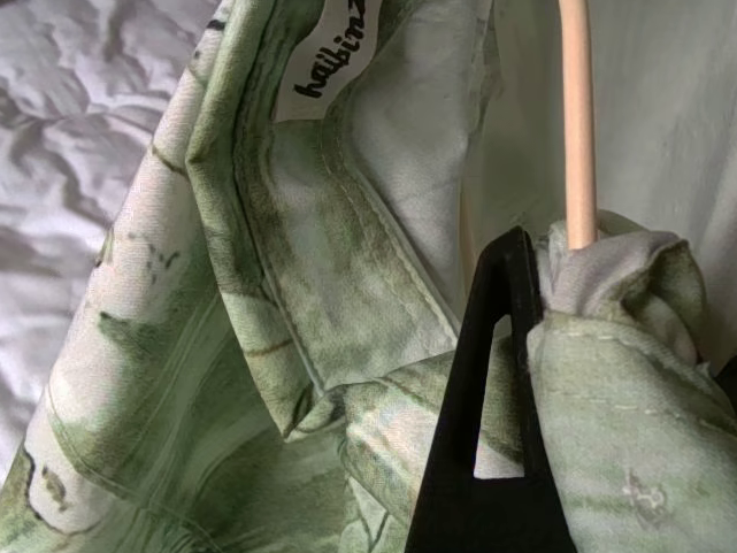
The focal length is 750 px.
Operator: Can you measure pixel (124, 164) to pixel (24, 300) in centimetres? No need to be exact.
Robot: 16 centimeters
Operator: what is distance of pixel (164, 7) to the camera
[centimetres] No need to be exact.
Robot: 89 centimeters
Operator: Is pixel (71, 238) more than 140 centimeters from where the picture was taken? (Y/N)
Robot: N
Operator: Camera distance of pixel (124, 164) in centimetres? No need to be exact.
Robot: 68 centimeters
